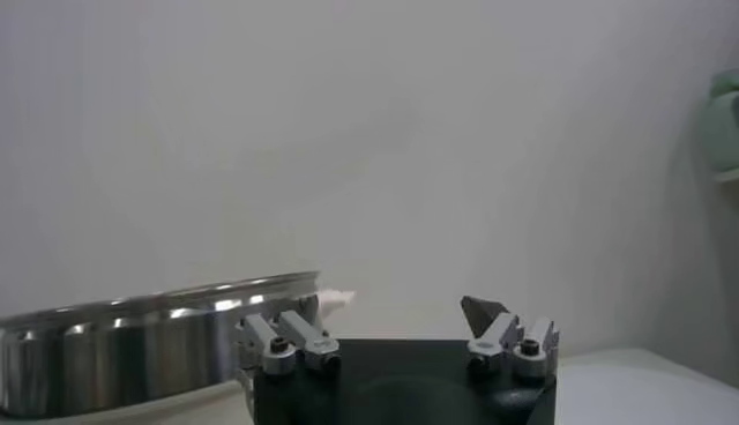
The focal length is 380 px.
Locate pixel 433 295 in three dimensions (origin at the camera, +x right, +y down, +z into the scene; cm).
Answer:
(10.0, 13.1, 64.3)

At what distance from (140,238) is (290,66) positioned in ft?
1.160

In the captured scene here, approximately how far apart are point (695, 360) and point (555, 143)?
1.524 ft

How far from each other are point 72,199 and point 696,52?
1.074m

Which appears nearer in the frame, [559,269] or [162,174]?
[162,174]

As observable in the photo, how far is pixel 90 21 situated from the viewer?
0.567 metres

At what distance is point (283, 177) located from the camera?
0.615m

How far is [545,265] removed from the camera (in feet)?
2.197

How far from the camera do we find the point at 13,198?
0.564 metres

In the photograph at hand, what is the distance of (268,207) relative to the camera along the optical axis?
0.608 meters

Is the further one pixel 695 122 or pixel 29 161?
pixel 695 122

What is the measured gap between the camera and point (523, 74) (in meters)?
0.652

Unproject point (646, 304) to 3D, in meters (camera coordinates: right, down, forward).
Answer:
(0.488, 0.156, 0.680)

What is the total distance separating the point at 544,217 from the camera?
669 millimetres

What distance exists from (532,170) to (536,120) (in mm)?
85

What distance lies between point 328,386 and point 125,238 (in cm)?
57.6

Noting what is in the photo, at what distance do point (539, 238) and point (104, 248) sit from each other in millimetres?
706

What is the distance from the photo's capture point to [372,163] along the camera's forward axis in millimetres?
631

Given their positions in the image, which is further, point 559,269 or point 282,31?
point 559,269

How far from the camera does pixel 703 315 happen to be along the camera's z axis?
0.683m

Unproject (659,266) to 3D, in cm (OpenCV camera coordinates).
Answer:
(51.6, 8.9, 68.5)
